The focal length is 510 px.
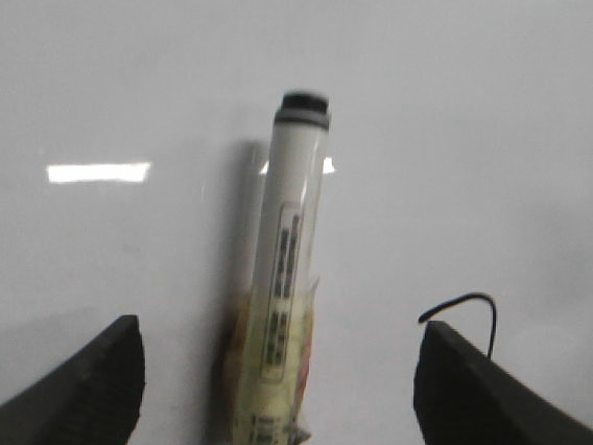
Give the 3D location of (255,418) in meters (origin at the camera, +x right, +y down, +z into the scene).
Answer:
(-0.010, 0.049, 0.130)

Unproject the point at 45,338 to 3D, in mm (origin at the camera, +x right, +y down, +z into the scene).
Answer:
(-60, 28, 123)

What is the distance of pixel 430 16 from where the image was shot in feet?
0.606

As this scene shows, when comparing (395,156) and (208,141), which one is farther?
(395,156)

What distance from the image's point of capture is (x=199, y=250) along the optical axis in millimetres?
142

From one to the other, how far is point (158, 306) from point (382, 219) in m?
0.084

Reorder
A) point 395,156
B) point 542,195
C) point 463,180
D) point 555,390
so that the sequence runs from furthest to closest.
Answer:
point 555,390 > point 542,195 > point 463,180 > point 395,156

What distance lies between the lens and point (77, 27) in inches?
4.67

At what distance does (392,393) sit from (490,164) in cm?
10.0

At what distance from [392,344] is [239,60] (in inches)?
4.49

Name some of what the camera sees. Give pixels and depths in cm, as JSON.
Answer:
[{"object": "pen", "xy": [289, 240], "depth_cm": 12.6}]

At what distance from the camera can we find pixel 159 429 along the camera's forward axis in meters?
0.141

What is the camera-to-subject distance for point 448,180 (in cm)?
20.1

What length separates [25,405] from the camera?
7.6cm

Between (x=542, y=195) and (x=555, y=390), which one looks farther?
(x=555, y=390)

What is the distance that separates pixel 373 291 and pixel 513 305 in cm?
8.6

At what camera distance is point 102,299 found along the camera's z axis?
0.129 metres

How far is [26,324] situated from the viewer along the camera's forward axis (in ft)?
0.394
